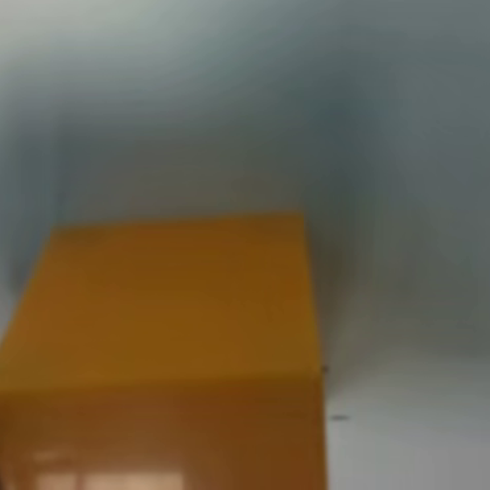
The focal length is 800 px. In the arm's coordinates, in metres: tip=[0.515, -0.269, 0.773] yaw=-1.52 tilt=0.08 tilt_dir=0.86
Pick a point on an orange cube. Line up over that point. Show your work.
Orange cube: pixel (159, 344)
Spot straight below the gripper: (238, 374)
Error right in the picture: about -0.009 m
Error up in the picture: about 0.016 m
Picture right, in the arm's axes = (cos(yaw), sin(yaw)) = (cos(-1.52), sin(-1.52)) = (0.051, -0.999)
Picture up, in the arm's axes = (-sin(yaw), cos(yaw)) = (0.999, 0.051)
Move = error right * picture right + error up * picture up = -0.009 * (0.051, -0.999) + 0.016 * (0.999, 0.051) = (0.016, 0.010) m
Target = tip + move = (0.515, -0.269) + (0.016, 0.010) = (0.531, -0.259) m
Distance to move = sqrt(0.016^2 + 0.010^2) = 0.019 m
Already lined up (within 0.02 m)? 0.019 < 0.02, so yes
